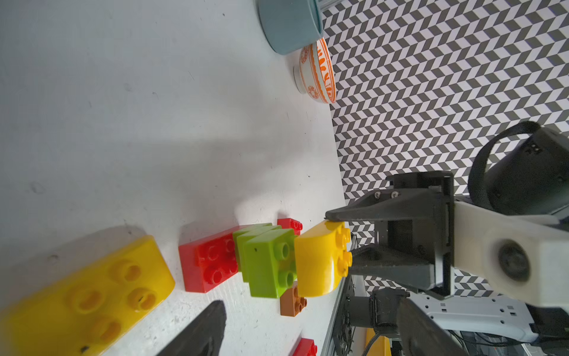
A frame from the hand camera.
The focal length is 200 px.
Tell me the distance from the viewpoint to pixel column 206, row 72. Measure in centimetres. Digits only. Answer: 19
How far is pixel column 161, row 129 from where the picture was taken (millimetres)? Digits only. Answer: 140
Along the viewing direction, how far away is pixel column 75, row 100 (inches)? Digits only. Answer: 4
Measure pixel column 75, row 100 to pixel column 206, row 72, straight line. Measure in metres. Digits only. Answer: 0.11
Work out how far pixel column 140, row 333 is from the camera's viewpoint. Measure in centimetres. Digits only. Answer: 12
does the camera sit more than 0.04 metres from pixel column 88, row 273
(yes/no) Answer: yes
